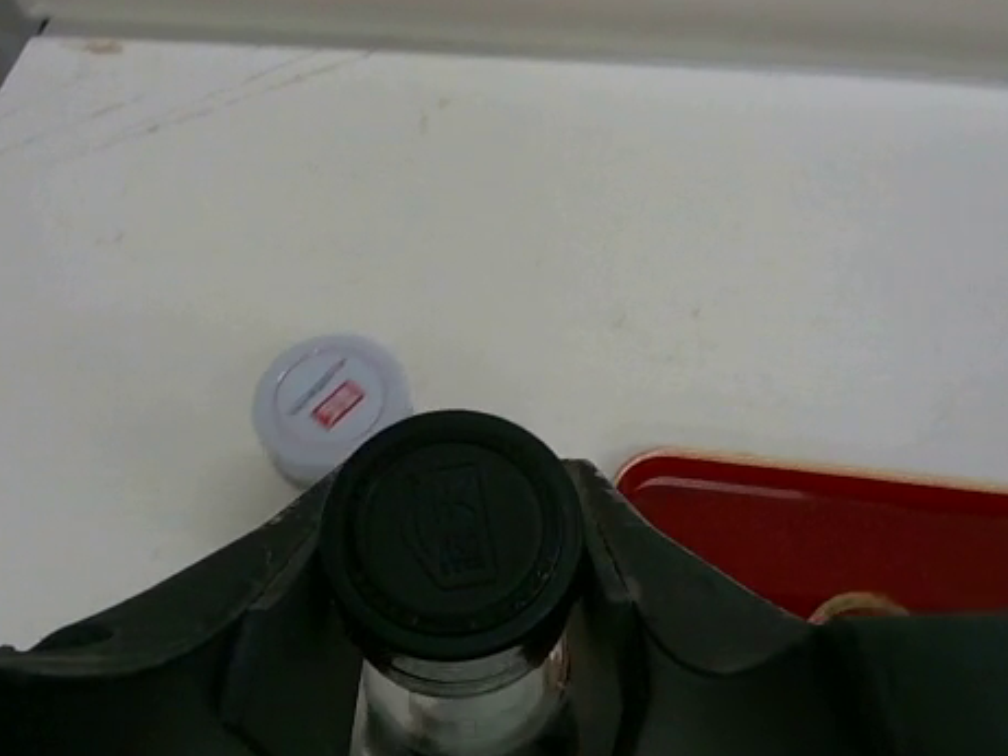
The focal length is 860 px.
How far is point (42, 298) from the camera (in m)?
0.48
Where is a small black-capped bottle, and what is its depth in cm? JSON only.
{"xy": [453, 514], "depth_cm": 10.5}
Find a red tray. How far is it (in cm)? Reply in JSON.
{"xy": [807, 536], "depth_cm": 40.0}
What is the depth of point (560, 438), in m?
0.43
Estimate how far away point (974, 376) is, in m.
0.45
